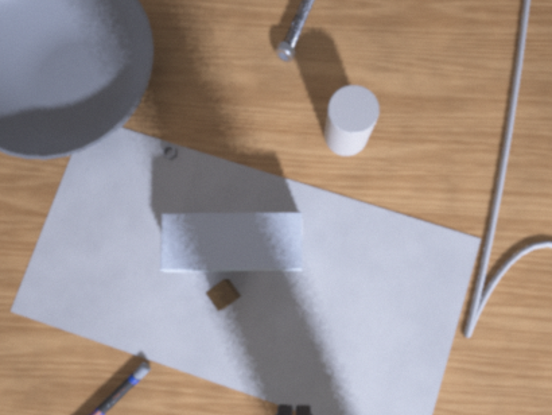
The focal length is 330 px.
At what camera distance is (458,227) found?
299 millimetres

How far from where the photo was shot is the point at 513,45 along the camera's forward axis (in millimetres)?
334

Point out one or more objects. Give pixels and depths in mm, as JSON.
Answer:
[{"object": "cube", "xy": [222, 294], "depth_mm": 285}, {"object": "cylinder", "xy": [350, 119], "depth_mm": 279}, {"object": "bolt", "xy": [296, 26], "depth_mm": 343}, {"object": "nut", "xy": [167, 148], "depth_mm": 338}, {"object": "block", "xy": [232, 241], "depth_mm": 275}, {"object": "bowl", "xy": [49, 59], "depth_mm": 370}]

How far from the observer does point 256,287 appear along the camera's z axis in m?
0.30

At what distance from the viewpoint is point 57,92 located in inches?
14.22

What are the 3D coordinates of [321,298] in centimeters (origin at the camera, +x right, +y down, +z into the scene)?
(4.5, 8.8, 29.5)

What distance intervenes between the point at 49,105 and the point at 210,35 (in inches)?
6.97

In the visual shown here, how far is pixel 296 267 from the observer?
265 mm

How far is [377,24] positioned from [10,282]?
0.45m

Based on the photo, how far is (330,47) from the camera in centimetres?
35.1

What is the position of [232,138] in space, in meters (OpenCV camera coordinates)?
(-0.040, -0.065, 0.339)

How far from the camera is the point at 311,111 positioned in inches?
13.31

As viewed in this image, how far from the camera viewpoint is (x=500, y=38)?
337 millimetres
